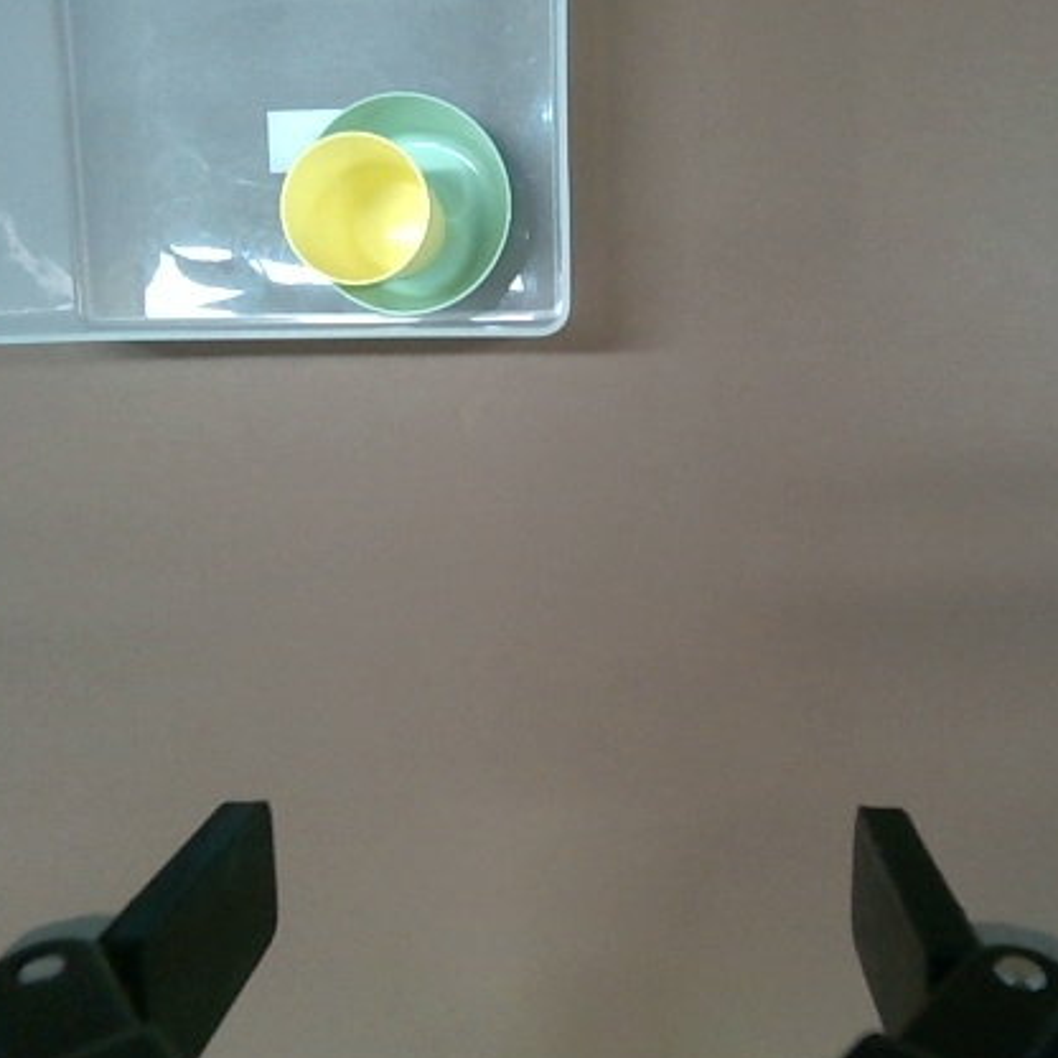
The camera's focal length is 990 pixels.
Estimate the camera's range to the box at <141, 36>. Report lengths in millimetres. Answer: Approximately 572 millimetres.
the cup at <359, 214> how wide
Report lengths in millimetres. Answer: Approximately 77 millimetres.
What's the as-the-crow-flies distance from the box at <141, 36> to the cup at <359, 214>? Report lengths in millimetres. Answer: Approximately 193 millimetres.
